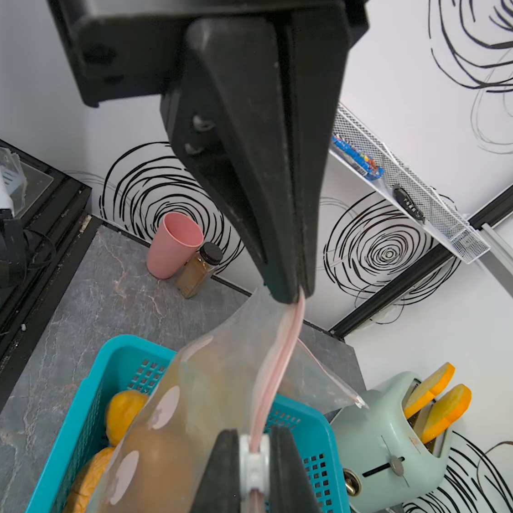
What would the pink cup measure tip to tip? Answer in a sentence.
Measured end to end, the pink cup is approximately 11.8cm.
